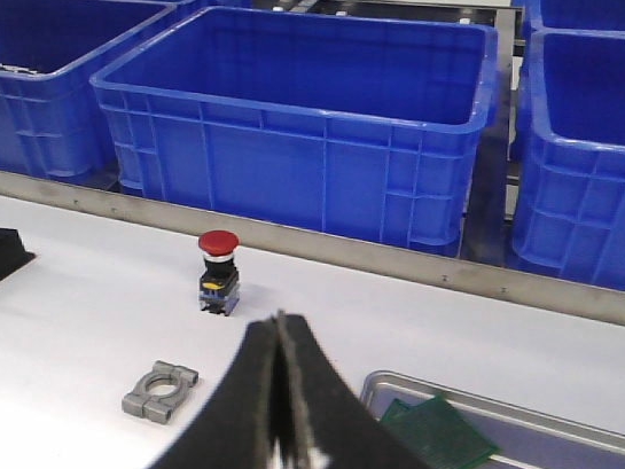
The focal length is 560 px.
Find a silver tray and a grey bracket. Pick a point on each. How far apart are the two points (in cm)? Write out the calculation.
Silver tray: pixel (549, 454), depth ≈ 40.6 cm
Grey bracket: pixel (139, 403), depth ≈ 42.9 cm
Offset in the image plane ≈ 29.9 cm
Depth offset = 42.9 - 40.6 = 2.3 cm
Total distance = √(offset in the image plane² + depth offset²) = √(29.9² + 2.3²) = 30.0 cm
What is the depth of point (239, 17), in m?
0.852
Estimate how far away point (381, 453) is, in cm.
6.8
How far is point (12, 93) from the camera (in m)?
0.678
